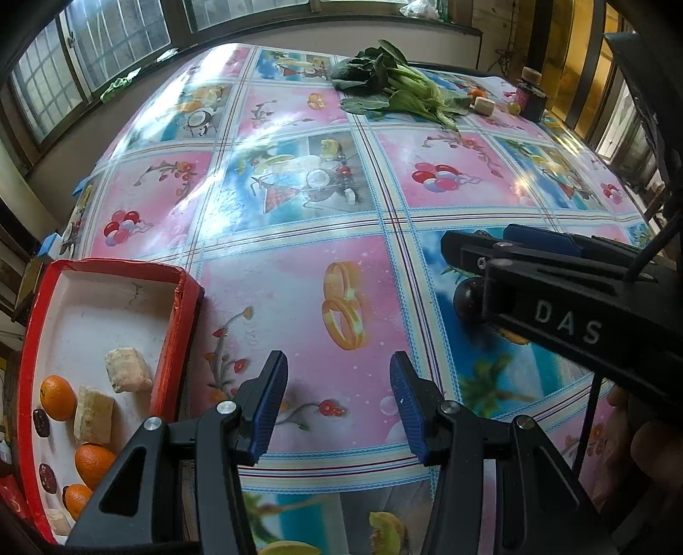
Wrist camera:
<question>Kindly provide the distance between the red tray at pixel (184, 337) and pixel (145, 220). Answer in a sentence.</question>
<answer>Measured point to point, the red tray at pixel (184, 337) and pixel (145, 220) are 15.3 cm apart.</answer>
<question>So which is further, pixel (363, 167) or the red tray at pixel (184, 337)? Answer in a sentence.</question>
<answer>Of pixel (363, 167) and the red tray at pixel (184, 337), the one with the larger depth is pixel (363, 167).</answer>
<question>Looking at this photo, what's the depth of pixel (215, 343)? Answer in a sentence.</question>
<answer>The image puts pixel (215, 343) at a depth of 13.9 cm.</answer>
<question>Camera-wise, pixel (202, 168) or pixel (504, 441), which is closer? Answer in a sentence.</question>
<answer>For pixel (202, 168) versus pixel (504, 441), closer to the camera is pixel (504, 441).</answer>
